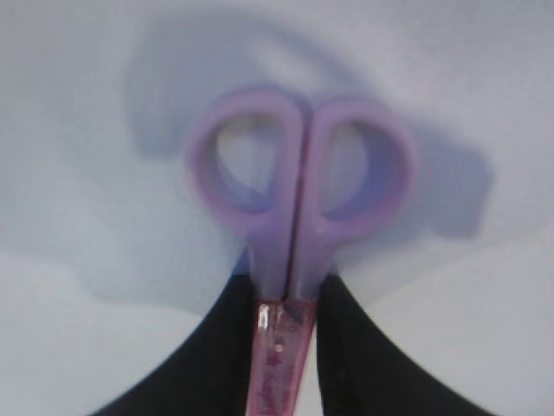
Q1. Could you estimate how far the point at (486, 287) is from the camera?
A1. 12 centimetres

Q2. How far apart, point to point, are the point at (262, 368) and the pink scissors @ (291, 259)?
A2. 4 centimetres

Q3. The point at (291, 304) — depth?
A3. 11 centimetres

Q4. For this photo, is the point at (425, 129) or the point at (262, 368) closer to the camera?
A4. The point at (425, 129)

